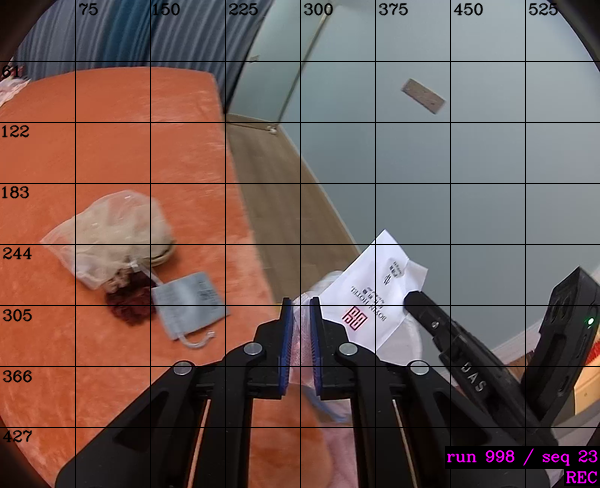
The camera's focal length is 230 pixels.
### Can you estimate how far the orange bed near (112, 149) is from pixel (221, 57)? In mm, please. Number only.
1503

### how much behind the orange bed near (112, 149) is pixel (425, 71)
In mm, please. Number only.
395

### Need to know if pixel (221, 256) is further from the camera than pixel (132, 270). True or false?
True

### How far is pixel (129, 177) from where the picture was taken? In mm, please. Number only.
363

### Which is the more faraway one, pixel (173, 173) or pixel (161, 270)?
pixel (173, 173)

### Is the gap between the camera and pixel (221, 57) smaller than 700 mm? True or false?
False

